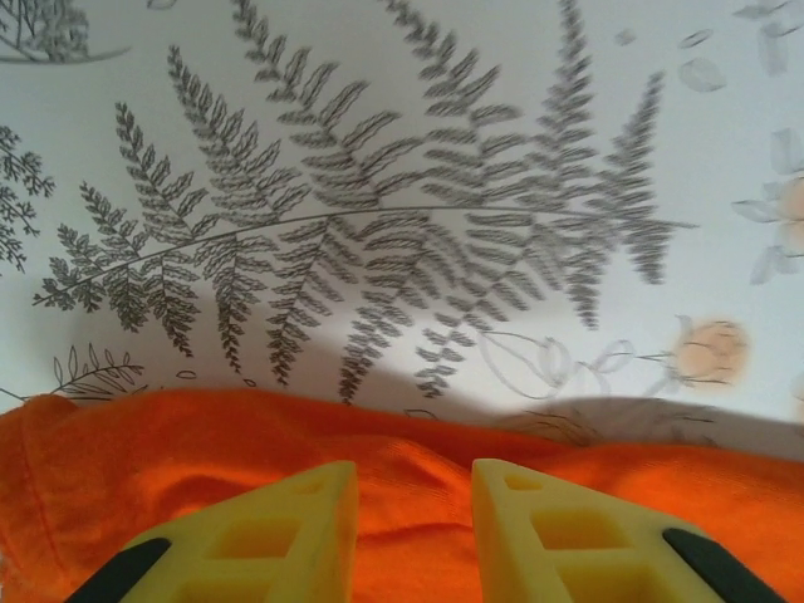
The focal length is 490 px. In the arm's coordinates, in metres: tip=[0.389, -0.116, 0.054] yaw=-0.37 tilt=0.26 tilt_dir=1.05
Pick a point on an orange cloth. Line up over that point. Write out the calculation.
Orange cloth: pixel (91, 476)
Where the gripper would land: (409, 412)
Offset right in the picture: about -0.070 m
Offset up in the picture: about -0.004 m
Picture right, in the arm's axes = (cos(yaw), sin(yaw)) = (cos(-0.37), sin(-0.37)) = (0.932, -0.362)
Picture up, in the arm's axes = (-sin(yaw), cos(yaw)) = (0.362, 0.932)
Move = offset right * picture right + offset up * picture up = -0.070 * (0.932, -0.362) + (-0.004) * (0.362, 0.932) = (-0.067, 0.022) m
New position = tip + move = (0.389, -0.116) + (-0.067, 0.022) = (0.322, -0.094) m
Distance to move = sqrt((-0.067)^2 + 0.022^2) = 0.071 m
Lined up already (within 0.02 m)? 0.071 >= 0.02, so no
